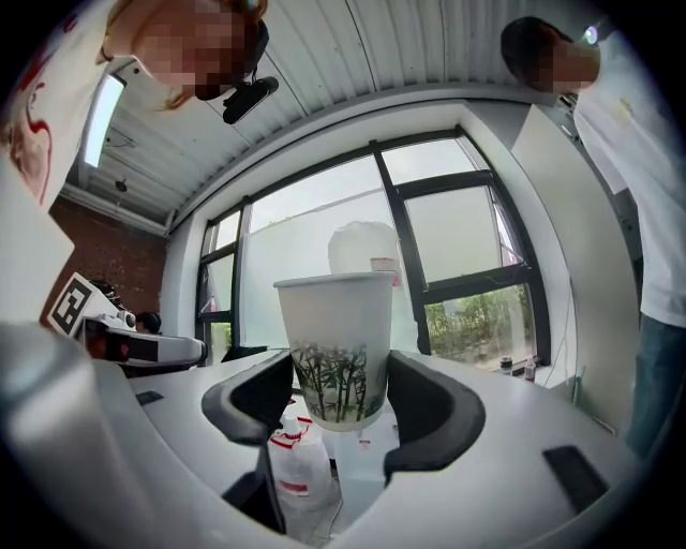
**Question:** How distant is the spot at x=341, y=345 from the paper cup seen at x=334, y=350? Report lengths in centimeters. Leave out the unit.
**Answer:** 0.4

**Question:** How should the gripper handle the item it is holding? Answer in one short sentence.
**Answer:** Grip it gently and keep it upright, since squeezing too hard could crush its thin sides.

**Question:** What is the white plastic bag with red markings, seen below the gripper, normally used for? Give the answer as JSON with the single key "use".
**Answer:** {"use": "holding or carrying things"}

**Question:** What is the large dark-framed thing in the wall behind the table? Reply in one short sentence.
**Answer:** It is a window with several panes.

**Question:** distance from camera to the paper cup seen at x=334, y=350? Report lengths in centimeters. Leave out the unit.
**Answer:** 6.8

